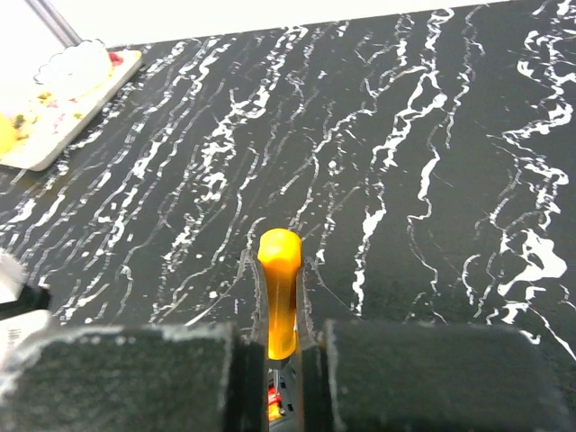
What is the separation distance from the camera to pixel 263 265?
0.120 m

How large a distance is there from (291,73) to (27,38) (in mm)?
592

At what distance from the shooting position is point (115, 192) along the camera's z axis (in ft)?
1.478

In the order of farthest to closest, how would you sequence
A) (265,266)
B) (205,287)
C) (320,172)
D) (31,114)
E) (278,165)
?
(31,114), (278,165), (320,172), (205,287), (265,266)

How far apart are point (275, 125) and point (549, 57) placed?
294 mm

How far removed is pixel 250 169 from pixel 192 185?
0.074 meters

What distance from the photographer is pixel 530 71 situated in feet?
1.150

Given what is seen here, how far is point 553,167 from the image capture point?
284 mm

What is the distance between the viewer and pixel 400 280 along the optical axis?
27.1 centimetres

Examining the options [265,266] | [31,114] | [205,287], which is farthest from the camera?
[31,114]

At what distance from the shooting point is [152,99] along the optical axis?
563 mm

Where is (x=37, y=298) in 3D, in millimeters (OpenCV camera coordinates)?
(-110, 34, 151)

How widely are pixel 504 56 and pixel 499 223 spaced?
217mm

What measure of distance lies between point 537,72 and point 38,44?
87.4 cm

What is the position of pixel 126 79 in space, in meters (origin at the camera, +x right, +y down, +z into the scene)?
(-0.299, -0.254, 0.633)

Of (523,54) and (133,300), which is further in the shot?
(523,54)

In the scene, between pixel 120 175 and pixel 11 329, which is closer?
pixel 11 329

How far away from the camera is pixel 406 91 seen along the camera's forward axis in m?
0.390

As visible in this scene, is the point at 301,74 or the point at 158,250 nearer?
the point at 158,250

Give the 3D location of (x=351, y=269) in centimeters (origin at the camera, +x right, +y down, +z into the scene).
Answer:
(4.9, 4.1, 28.8)

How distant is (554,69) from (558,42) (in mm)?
44

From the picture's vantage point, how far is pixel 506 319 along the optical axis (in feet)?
0.764

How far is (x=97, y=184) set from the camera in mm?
474
